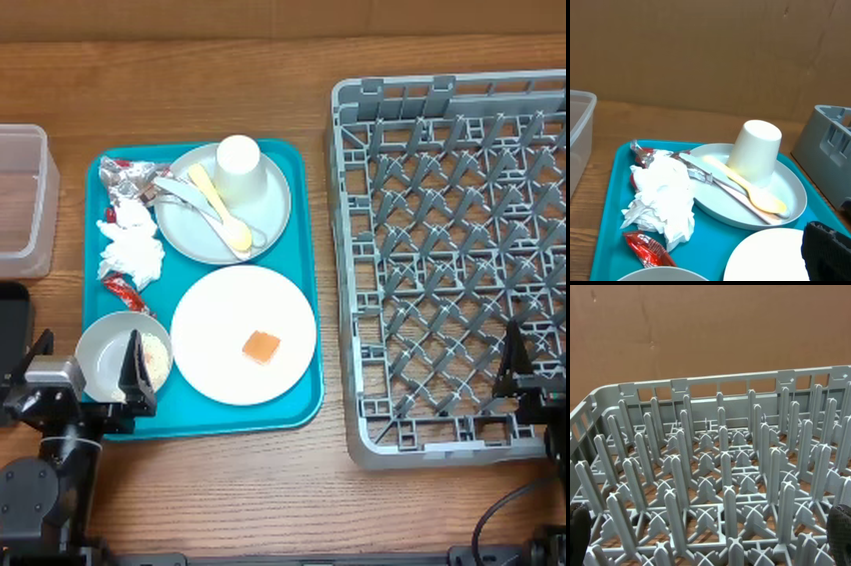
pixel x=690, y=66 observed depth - 0.57 m
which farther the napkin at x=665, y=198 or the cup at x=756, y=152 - the cup
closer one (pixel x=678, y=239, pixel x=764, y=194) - pixel x=678, y=239
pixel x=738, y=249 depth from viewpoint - 0.27 m
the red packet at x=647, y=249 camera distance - 0.25 m
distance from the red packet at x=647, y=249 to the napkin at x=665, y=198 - 0.06 m
